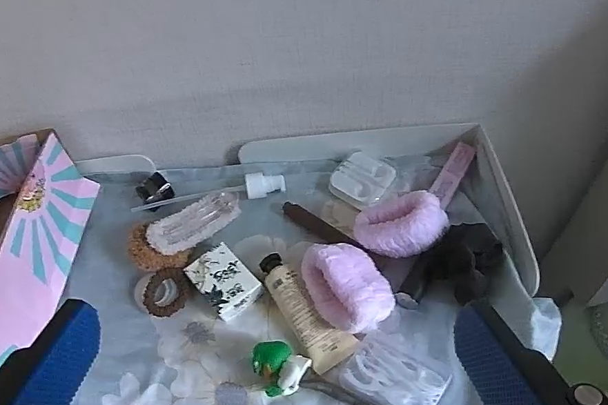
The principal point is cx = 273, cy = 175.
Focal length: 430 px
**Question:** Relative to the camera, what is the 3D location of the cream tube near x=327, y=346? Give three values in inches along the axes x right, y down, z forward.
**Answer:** (1.7, 5.3, 12.3)

